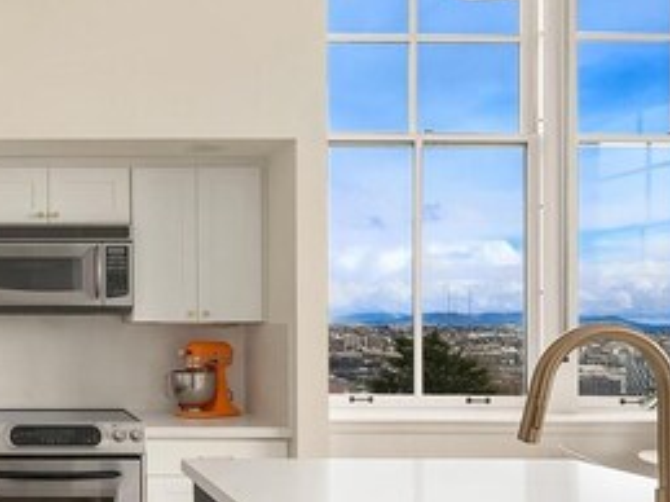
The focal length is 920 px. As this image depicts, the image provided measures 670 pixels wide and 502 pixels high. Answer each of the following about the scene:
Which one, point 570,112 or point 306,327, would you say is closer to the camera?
point 306,327

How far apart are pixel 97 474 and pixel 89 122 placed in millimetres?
1459

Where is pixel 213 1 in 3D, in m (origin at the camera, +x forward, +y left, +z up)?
(3.88, 0.52, 1.04)

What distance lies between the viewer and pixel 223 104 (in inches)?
151

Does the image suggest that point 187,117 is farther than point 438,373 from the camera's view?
No

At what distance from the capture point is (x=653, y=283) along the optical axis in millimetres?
5121

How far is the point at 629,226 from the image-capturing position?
16.7 feet

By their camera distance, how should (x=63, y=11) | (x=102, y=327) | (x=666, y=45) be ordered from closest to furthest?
1. (x=63, y=11)
2. (x=102, y=327)
3. (x=666, y=45)

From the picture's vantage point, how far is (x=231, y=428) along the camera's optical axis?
3.83 m

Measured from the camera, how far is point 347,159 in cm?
484

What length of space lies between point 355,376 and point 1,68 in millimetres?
2306

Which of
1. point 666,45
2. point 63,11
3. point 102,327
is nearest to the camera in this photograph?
point 63,11

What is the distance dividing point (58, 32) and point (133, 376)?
1.68 meters

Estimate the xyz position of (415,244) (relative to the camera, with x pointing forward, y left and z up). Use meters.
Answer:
(4.84, -0.38, 0.02)

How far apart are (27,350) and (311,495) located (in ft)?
8.73

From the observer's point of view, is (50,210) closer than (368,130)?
Yes

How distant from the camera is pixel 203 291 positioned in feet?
13.7

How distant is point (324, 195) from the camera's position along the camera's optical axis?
390 centimetres

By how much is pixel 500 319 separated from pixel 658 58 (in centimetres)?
160

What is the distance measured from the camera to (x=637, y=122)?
5.18 metres

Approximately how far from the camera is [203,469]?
240 cm

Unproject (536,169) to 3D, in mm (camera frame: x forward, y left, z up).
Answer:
(4982, -980, 399)

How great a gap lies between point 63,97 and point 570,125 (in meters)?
2.61
